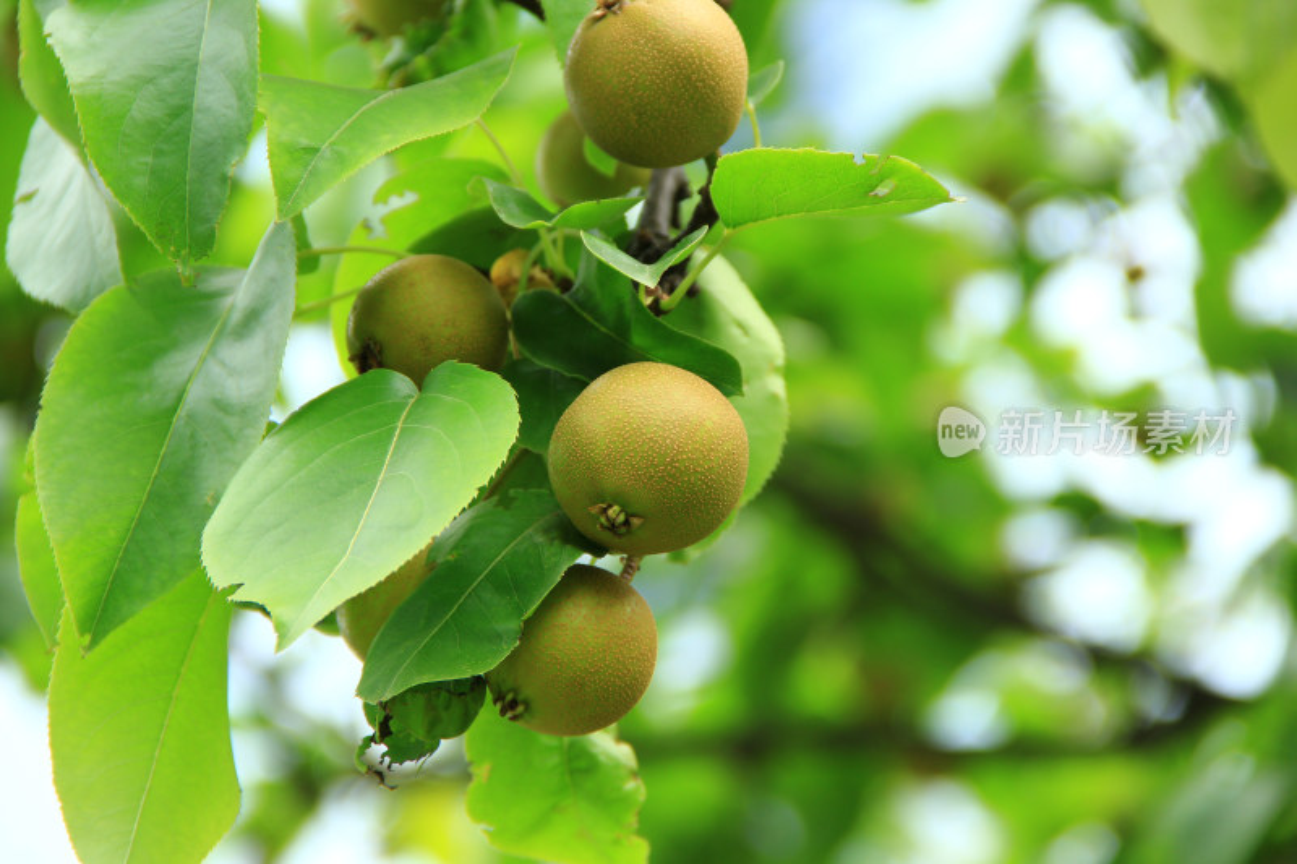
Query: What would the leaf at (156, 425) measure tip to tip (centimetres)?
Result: around 9.1 centimetres
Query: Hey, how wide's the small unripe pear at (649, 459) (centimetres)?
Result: That'd be about 3.9 centimetres.
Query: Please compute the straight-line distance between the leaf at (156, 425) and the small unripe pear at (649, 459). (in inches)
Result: Best guess: 4.1 inches.
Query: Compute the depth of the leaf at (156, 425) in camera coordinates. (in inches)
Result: Roughly 15.4 inches.
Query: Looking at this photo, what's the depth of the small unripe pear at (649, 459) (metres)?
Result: Somewhere near 0.367 metres.
